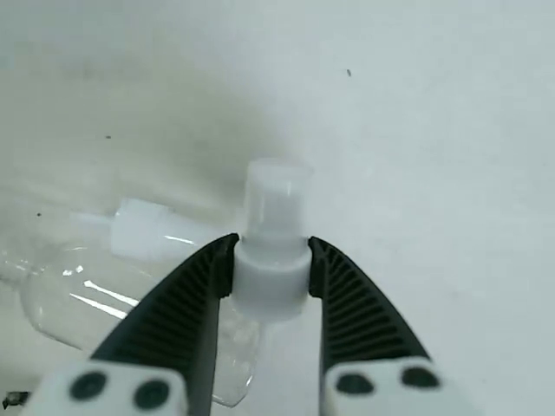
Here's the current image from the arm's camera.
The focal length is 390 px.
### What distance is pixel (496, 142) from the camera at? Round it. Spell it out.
Twelve centimetres

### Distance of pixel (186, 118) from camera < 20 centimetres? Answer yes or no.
Yes

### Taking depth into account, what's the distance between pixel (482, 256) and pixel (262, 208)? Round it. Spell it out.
Nine centimetres

